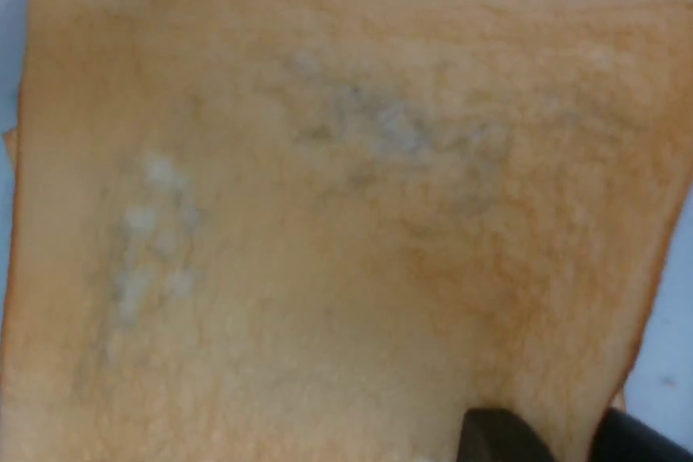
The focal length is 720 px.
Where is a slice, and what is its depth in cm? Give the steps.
Location: (307, 272)
Edges: (9, 279), (659, 279)
Span in pixels = 659 - 9 = 650 px
Physical span ≈ 9.6 cm
Distance from the camera = focal length × physical span / span in pixels = 720 × 9.6 / 650 = 10.6 cm
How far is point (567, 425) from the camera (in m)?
0.102
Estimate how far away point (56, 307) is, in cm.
11.3
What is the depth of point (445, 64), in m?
0.099
